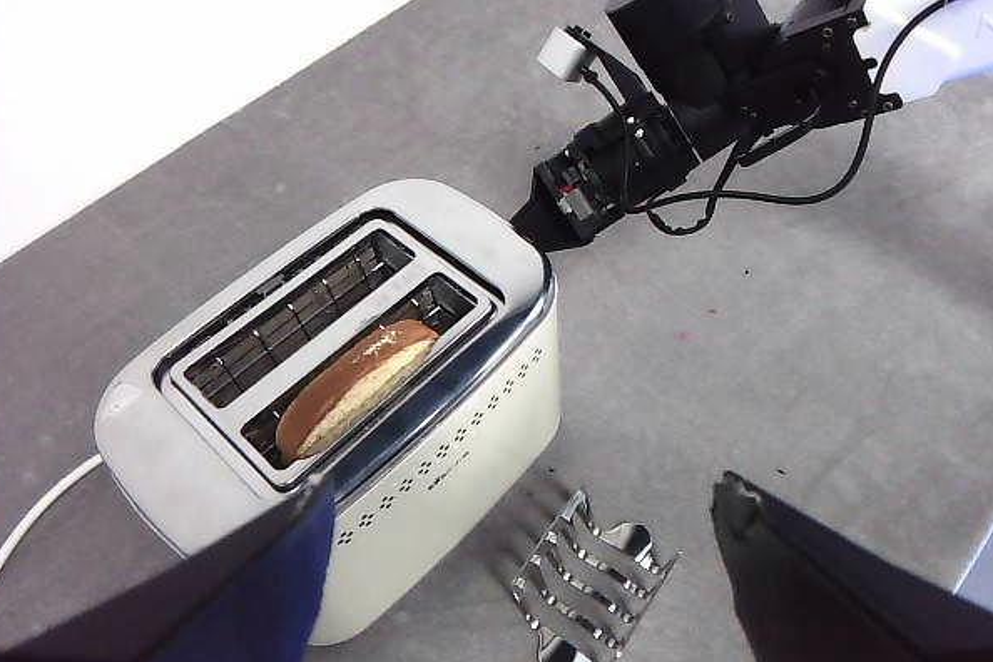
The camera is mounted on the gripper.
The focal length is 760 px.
<question>Quick one: lateral offset from the jaws to the toaster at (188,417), in mm?</question>
<answer>Left by 174mm.</answer>
<question>Distance from the jaw tips to the bread along the approach axis, in mm?</question>
<answer>246mm.</answer>
<question>do i go right to grab the bread? Reply YES or NO.</question>
<answer>NO.</answer>
<question>Tell me the along-axis distance from the gripper's tips to the toaster. Report lengths in mm.</question>
<answer>240mm.</answer>
